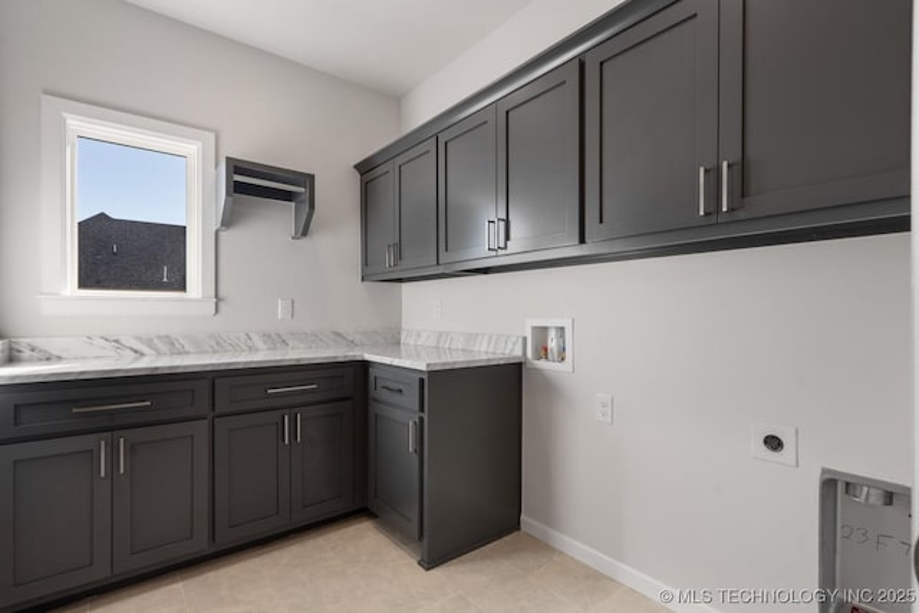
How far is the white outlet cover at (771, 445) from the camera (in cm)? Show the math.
Endpoints: (751, 445), (797, 445)
True span ≈ 15.4 cm
Apparent span = 797 - 751 = 46 px
Focal length ≈ 460 px
Depth = focal length · true span / apparent span = 460 · 15.4 / 46 = 154.0 cm
